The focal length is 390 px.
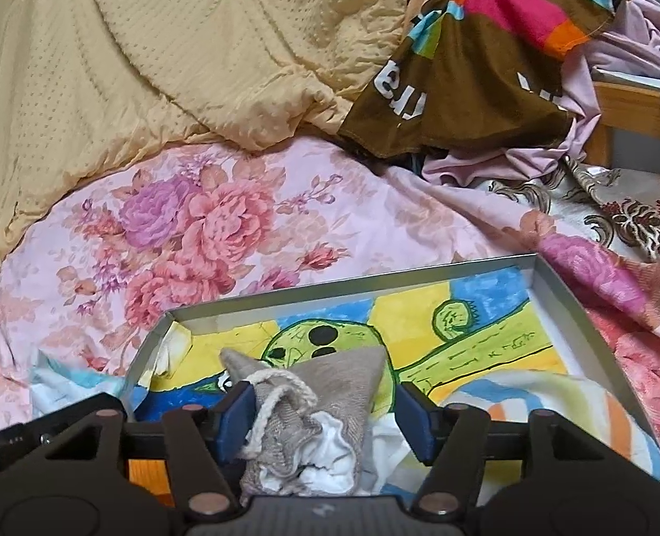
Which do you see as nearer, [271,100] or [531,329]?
[531,329]

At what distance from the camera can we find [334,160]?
22.15 inches

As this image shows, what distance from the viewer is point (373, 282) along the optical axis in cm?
34.1

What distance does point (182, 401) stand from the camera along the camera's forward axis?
29.3cm

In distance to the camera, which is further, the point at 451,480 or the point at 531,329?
the point at 531,329

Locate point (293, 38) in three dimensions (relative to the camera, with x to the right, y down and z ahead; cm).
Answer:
(-7.4, -47.5, 70.9)

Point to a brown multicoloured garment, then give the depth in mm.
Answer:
(478, 50), 408 mm

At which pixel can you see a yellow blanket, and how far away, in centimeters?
[150,44], 65.4 centimeters

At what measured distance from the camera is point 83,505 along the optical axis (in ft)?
0.148

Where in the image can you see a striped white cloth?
(573, 403)

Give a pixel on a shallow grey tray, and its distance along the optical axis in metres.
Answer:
[573,312], 0.253 metres

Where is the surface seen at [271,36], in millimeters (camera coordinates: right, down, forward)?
(-122, -494, 722)

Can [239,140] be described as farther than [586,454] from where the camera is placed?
Yes

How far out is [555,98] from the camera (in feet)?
1.289

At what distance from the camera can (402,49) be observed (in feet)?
1.730

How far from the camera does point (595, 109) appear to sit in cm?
38.0

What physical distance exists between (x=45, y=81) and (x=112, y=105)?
201 millimetres

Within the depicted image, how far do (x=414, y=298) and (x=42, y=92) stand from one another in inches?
31.56

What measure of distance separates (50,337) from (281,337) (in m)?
0.282

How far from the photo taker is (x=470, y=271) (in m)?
0.329

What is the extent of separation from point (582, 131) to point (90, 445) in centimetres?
53.2

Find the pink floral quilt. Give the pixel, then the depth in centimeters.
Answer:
[193, 223], 52.0 centimeters

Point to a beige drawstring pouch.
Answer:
(314, 393)
